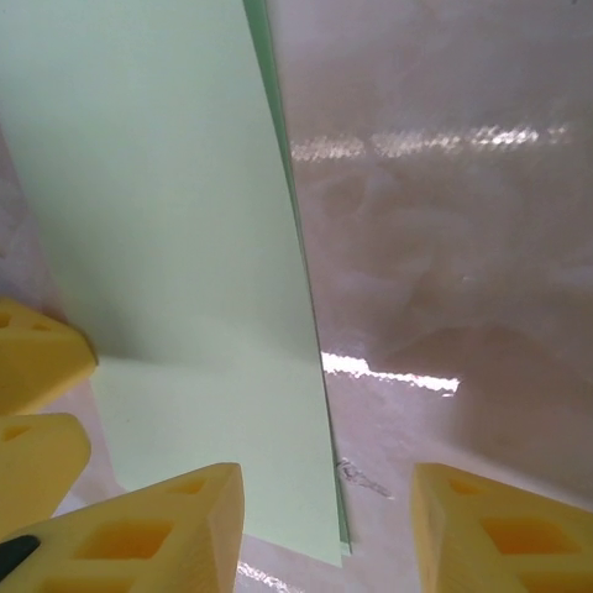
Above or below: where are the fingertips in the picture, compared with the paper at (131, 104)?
below
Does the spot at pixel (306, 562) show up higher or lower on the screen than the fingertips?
lower
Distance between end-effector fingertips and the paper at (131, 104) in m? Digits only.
0.094
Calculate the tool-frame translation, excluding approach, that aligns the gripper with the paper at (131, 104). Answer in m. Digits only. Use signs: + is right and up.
[-0.045, 0.065]
